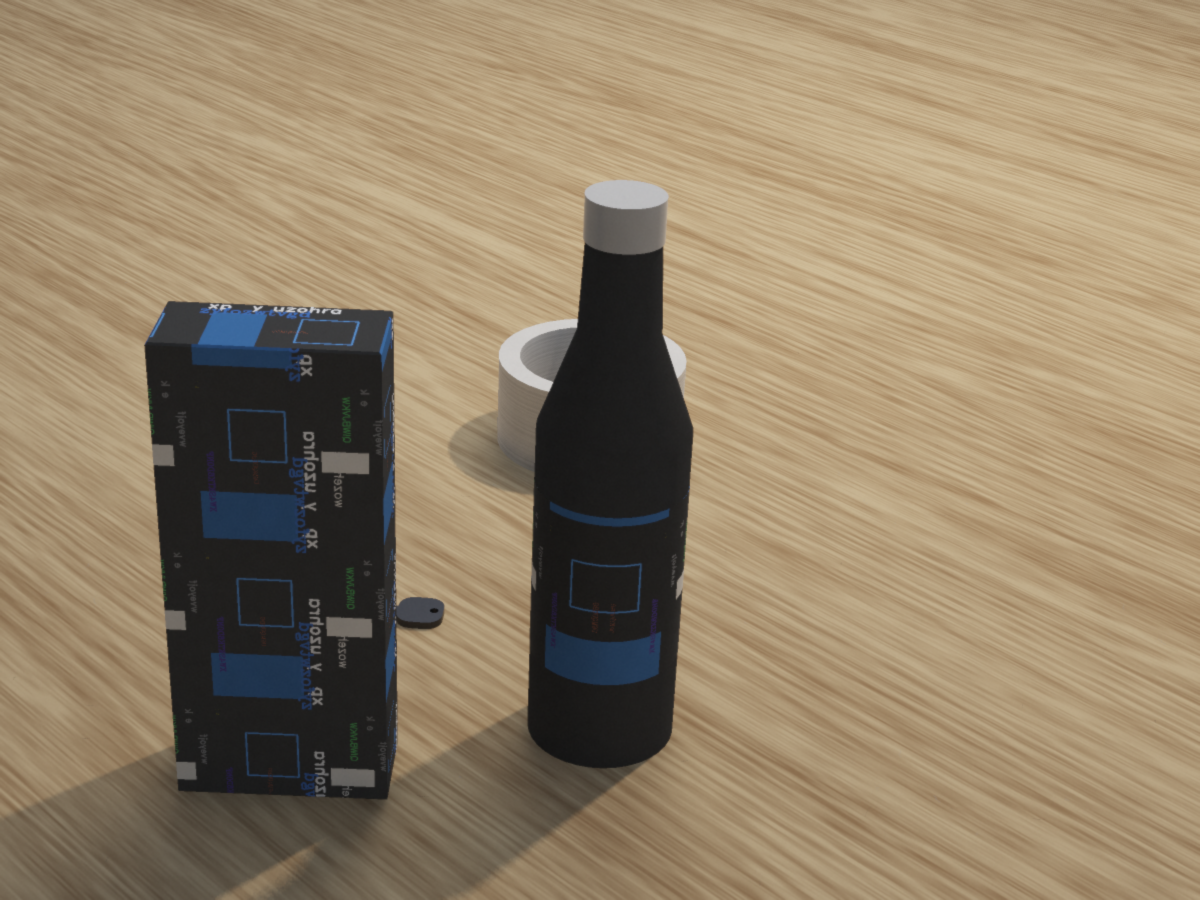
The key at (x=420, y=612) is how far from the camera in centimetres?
It's about 85.0 centimetres away.
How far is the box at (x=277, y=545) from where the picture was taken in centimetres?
Approximately 68.4 centimetres.
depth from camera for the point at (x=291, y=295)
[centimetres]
116.7 centimetres, roughly.
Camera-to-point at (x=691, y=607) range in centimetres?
That's 87.0 centimetres.
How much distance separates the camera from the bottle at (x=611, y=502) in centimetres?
I'd estimate 70.4 centimetres.
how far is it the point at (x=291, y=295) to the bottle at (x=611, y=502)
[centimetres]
Looks like 51.5 centimetres.
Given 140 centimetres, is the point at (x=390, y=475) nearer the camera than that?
yes
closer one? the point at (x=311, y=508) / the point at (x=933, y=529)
Closer: the point at (x=311, y=508)
